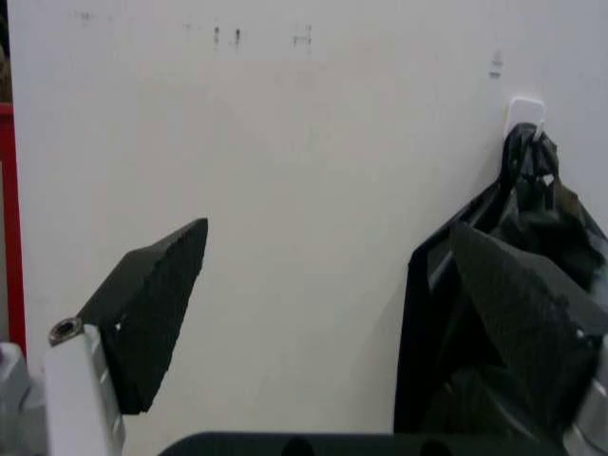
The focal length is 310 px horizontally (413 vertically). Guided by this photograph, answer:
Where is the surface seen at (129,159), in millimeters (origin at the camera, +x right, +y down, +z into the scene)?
(-262, -82, 463)

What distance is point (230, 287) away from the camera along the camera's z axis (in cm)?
48.6

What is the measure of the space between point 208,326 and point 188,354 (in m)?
0.051

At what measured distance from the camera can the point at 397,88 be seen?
44.9 cm

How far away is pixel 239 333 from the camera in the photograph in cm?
49.5

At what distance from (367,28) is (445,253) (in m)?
0.264

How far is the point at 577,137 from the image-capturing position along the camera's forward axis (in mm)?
454

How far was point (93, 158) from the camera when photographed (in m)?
0.462

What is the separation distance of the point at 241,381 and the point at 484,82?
50.8cm

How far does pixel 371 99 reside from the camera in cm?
45.1

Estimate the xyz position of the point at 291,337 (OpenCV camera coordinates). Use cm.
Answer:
(-1.9, 12.8, 49.5)

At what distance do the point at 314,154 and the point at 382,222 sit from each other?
0.423ft

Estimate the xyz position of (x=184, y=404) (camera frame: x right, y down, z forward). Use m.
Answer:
(-0.197, 0.216, 0.511)

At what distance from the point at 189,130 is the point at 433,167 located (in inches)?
14.45

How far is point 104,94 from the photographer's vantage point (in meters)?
0.451

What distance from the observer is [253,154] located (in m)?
0.461

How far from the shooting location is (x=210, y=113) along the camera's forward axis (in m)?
0.454

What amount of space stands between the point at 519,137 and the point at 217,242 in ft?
1.485
